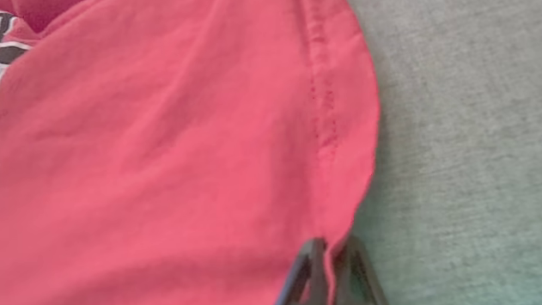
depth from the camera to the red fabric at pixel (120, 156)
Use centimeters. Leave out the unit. 14.7
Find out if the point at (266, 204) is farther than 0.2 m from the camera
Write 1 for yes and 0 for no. 0
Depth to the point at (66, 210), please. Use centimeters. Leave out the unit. 14.2
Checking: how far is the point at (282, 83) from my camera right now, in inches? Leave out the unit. 5.2
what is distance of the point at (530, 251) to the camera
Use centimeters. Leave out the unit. 8.3
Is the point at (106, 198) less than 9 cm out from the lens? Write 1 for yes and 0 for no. 0
